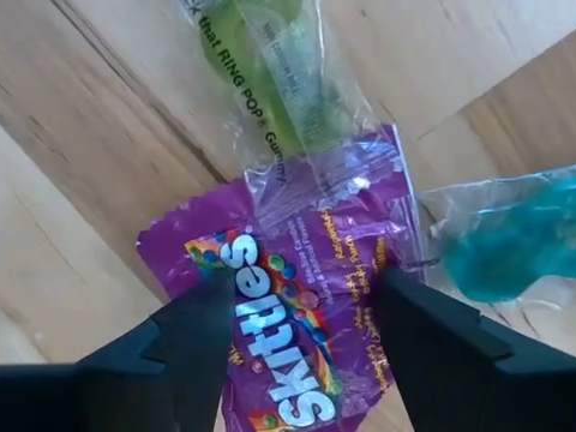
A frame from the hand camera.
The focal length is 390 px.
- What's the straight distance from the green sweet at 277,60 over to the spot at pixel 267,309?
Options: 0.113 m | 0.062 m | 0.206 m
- 0.062 m
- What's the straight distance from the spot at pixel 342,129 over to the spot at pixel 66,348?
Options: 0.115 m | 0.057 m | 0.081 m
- 0.115 m
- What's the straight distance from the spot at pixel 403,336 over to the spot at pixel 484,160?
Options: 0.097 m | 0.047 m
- 0.047 m
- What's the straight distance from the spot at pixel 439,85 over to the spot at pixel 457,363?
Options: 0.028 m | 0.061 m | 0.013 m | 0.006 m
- 0.061 m
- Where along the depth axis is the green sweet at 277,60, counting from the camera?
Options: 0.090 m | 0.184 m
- 0.090 m
